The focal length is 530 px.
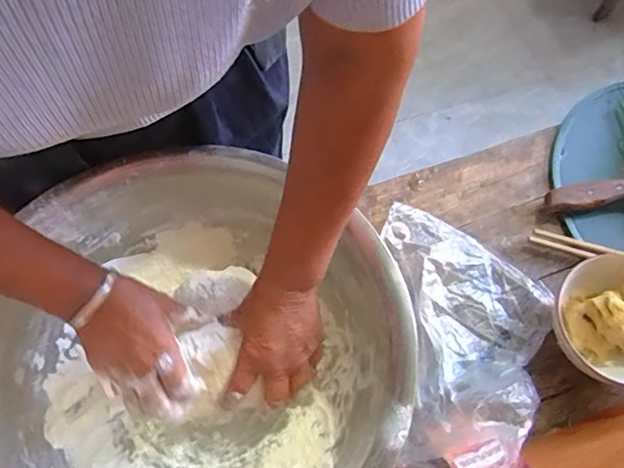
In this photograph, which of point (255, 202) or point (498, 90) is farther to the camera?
point (498, 90)

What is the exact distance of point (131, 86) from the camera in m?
0.282

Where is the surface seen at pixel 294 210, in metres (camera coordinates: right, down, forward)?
(-0.013, -0.019, 0.435)

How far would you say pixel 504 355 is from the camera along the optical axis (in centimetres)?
56.7

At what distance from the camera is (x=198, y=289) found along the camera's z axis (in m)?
0.558

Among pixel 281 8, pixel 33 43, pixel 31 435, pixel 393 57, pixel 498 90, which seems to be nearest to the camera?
pixel 33 43

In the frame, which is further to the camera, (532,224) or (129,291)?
(532,224)

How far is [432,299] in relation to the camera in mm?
582

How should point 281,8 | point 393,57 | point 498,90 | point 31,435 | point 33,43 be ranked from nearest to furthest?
point 33,43
point 281,8
point 393,57
point 31,435
point 498,90

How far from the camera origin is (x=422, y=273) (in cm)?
59.2

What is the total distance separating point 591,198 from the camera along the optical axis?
2.027 ft

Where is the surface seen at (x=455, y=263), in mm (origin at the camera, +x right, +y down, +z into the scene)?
(166, 34, 605)

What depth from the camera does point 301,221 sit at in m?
0.434

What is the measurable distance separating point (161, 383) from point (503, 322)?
36.9cm

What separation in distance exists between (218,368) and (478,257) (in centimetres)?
31.7

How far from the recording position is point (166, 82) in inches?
11.25

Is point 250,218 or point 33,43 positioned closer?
point 33,43

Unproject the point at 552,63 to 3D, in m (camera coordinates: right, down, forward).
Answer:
(0.698, -0.493, 1.526)

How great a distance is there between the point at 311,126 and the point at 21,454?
387 millimetres

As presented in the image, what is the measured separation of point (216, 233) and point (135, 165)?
0.121m

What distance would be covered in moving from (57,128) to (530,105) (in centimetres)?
143.9

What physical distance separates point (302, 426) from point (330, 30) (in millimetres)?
382

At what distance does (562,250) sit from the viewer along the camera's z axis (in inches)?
24.26
